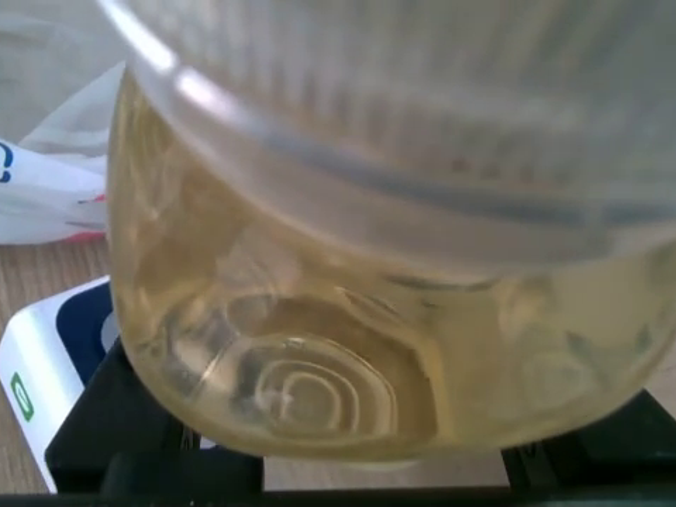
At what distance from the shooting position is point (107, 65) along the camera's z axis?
0.262m

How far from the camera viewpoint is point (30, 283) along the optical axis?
7.32 inches

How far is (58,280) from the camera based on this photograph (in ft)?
0.637

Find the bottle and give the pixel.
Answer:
(409,282)

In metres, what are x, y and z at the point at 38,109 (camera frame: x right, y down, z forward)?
(-0.154, -0.074, 0.221)

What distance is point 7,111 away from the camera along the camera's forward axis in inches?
8.29

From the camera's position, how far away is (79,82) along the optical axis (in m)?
0.245

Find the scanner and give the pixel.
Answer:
[34, 380]

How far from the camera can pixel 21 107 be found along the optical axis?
0.217 metres

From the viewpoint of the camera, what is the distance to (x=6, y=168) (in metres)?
0.155

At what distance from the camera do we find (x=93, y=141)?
23.0cm

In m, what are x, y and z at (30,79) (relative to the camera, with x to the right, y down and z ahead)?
(-0.163, -0.092, 0.228)
